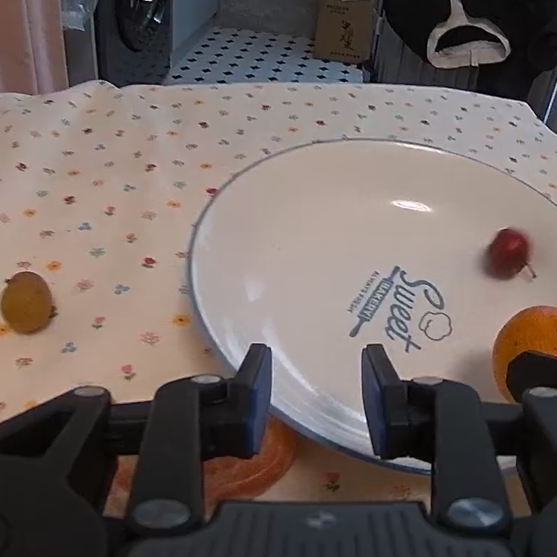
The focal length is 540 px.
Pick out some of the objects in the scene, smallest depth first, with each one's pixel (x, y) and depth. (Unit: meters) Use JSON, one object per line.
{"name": "green brown fruit", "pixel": [26, 304], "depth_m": 0.211}
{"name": "red fruit", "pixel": [508, 253], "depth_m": 0.270}

